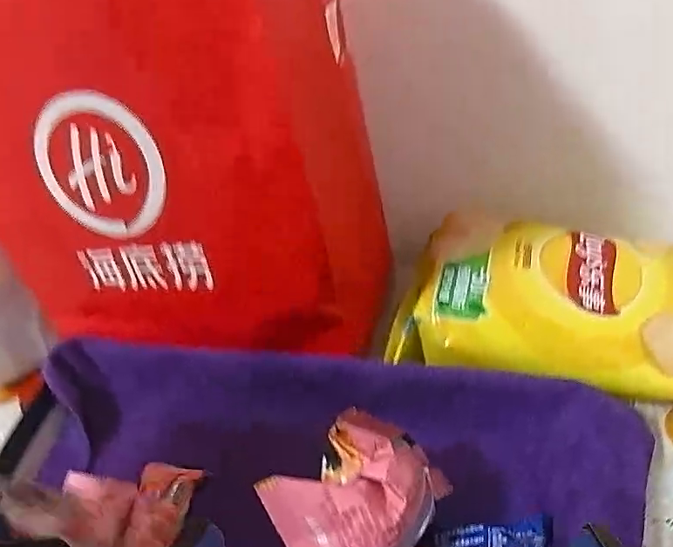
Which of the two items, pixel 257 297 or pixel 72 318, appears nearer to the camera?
pixel 257 297

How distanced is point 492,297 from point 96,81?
0.728ft

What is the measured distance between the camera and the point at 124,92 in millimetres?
216

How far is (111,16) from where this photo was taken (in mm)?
190

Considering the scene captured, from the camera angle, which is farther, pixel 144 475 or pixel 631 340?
pixel 144 475

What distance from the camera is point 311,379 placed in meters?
0.276

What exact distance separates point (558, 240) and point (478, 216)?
2.27 inches

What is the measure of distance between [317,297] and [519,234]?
129 mm

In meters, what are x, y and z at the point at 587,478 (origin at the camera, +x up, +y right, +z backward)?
(-0.084, 0.106, -0.198)

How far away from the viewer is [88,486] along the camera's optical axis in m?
0.253

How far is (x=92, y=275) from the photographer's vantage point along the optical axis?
0.302 m

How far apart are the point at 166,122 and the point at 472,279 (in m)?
0.174

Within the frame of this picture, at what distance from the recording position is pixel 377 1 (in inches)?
11.44

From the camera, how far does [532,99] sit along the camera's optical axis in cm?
30.0

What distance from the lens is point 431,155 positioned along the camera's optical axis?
0.339 m

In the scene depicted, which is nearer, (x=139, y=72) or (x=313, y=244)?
(x=139, y=72)

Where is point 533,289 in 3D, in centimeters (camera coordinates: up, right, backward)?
(-0.6, 10.3, -27.2)

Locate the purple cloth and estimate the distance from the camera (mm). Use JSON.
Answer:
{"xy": [527, 421], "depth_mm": 233}
